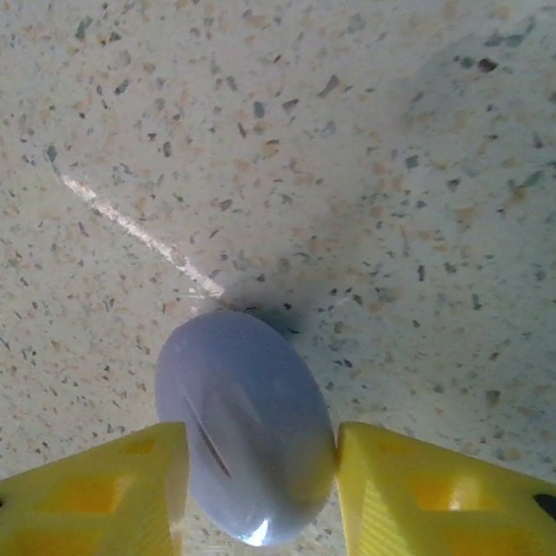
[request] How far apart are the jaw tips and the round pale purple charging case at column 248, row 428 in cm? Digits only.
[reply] 1.1
